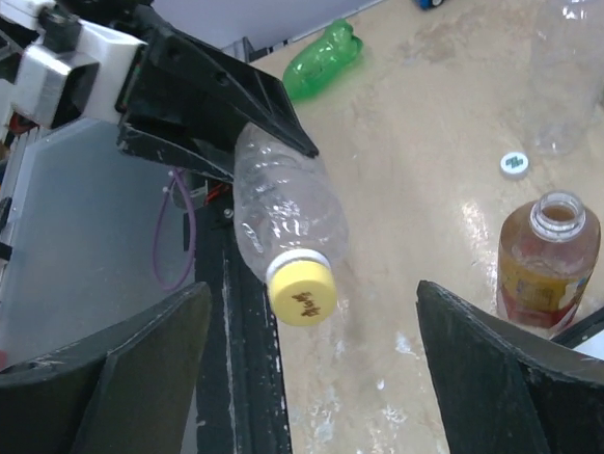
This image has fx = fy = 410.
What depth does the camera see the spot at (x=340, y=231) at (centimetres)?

22.0 cm

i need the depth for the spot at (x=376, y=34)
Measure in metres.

0.646 m

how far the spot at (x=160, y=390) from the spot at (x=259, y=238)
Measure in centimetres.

11.3 cm

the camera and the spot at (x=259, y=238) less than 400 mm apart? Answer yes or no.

yes

